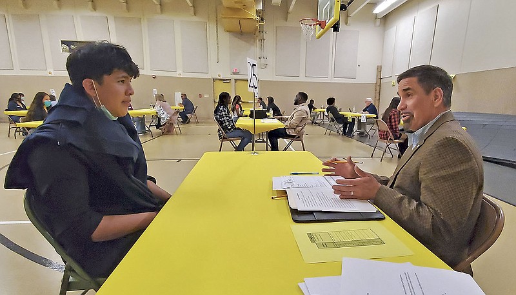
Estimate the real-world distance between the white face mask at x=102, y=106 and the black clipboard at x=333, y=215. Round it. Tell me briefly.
Looks like 83 cm.

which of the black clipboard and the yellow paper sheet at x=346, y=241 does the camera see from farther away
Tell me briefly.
the black clipboard

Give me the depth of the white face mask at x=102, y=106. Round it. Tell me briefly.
Roughly 103 cm from the viewpoint.

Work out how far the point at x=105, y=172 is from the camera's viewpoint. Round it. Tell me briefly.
Around 99 cm.

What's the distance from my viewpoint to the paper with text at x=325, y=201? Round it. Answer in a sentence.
The paper with text at x=325, y=201 sits about 101 cm away.

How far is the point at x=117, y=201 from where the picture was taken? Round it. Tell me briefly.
Approximately 105 cm.

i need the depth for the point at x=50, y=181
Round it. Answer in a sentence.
That's 85 cm.

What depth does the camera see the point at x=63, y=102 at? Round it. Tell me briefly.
Depth: 96 cm.

